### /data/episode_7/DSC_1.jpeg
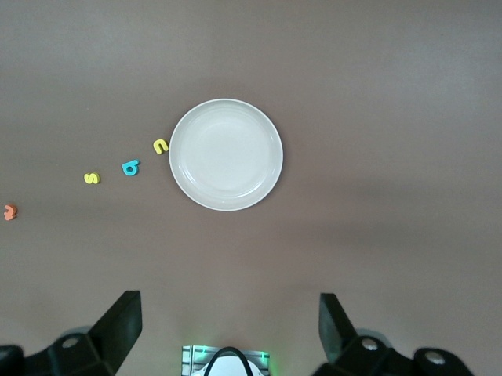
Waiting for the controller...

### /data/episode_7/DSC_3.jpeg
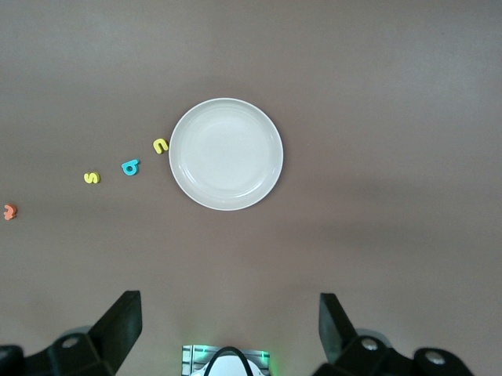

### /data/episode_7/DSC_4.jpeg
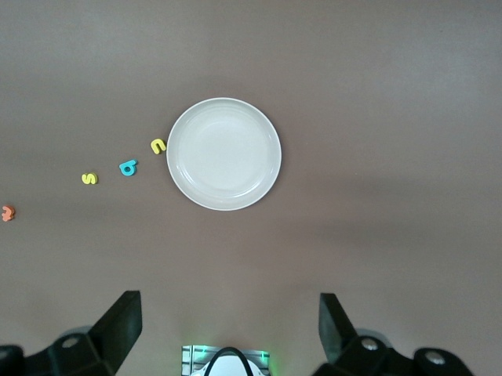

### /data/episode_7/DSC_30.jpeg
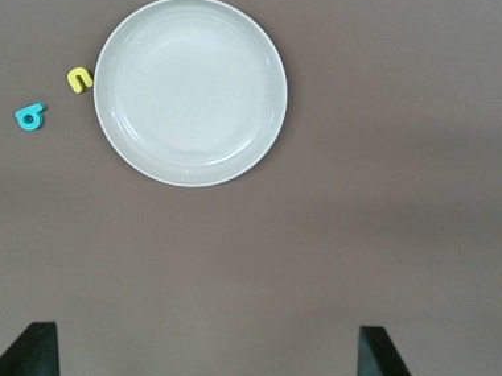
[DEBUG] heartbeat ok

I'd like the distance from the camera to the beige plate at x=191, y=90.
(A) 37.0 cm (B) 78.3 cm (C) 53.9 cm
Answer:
(C)
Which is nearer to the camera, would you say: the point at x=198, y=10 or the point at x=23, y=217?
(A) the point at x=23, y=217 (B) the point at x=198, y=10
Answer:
(B)
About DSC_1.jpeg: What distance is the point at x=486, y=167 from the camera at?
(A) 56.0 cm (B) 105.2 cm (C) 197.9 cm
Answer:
(A)
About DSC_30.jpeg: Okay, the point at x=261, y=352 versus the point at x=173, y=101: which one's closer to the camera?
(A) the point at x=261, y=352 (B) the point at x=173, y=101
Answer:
(B)
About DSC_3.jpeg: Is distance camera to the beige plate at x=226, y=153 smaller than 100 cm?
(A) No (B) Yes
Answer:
(B)
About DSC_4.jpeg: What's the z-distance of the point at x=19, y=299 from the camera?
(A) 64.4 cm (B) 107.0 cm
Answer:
(A)
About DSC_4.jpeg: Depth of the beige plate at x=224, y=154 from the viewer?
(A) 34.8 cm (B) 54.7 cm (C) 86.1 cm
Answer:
(B)
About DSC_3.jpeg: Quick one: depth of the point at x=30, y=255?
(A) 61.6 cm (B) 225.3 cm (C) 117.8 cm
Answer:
(A)
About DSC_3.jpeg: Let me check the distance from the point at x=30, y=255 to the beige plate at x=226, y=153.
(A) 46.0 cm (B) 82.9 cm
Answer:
(A)
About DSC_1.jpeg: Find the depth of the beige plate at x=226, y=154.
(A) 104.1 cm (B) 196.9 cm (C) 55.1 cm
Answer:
(C)
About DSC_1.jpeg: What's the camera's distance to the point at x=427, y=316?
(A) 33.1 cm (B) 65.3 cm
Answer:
(B)
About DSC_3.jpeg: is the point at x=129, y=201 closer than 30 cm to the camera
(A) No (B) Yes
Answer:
(A)
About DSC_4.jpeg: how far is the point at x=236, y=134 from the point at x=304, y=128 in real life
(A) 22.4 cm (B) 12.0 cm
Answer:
(B)
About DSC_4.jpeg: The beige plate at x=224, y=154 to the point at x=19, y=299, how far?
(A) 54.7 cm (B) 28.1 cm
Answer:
(A)
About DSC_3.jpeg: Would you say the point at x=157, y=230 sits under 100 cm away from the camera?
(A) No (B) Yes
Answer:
(B)
